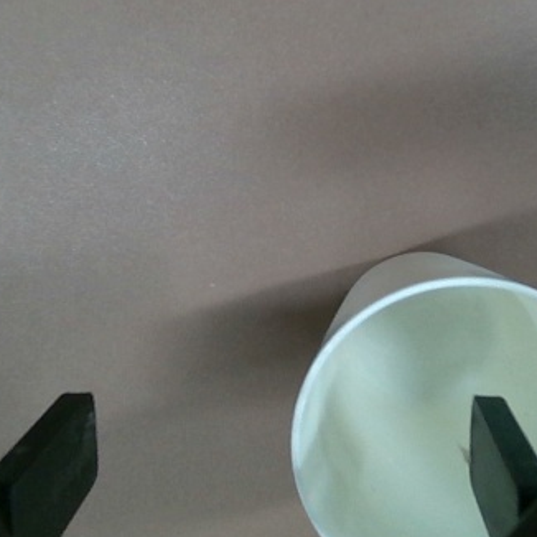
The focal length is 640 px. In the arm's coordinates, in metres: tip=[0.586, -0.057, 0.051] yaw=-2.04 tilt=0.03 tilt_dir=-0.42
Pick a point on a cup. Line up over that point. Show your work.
Cup: pixel (434, 331)
Going straight down, the gripper lands at: (294, 357)
Gap right in the image: about 0.049 m
Gap up in the image: about 0.008 m
Image right, in the arm's axes = (cos(yaw), sin(yaw)) = (cos(-2.04), sin(-2.04)) = (-0.452, -0.892)
Image up, in the arm's axes = (-sin(yaw), cos(yaw)) = (0.892, -0.452)
Move = gap right * image right + gap up * image up = 0.049 * (-0.452, -0.892) + 0.008 * (0.892, -0.452) = (-0.015, -0.047) m
Goal = tip + move = (0.586, -0.057) + (-0.015, -0.047) = (0.571, -0.104) m
Length of the move = sqrt((-0.015)^2 + (-0.047)^2) = 0.049 m
Lined up already (within 0.02 m)? 0.049 >= 0.02, so no
